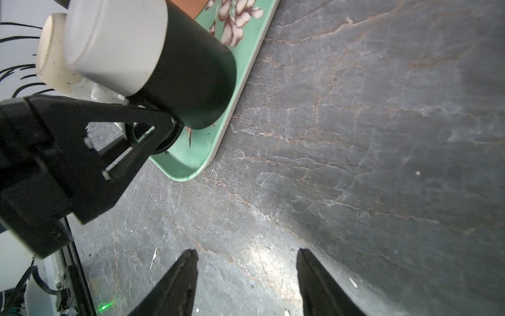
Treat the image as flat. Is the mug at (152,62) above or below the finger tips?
above
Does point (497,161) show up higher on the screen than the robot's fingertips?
yes
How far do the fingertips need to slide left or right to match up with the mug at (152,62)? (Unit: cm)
6.1 cm to the left
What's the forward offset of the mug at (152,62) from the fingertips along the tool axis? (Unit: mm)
69 mm
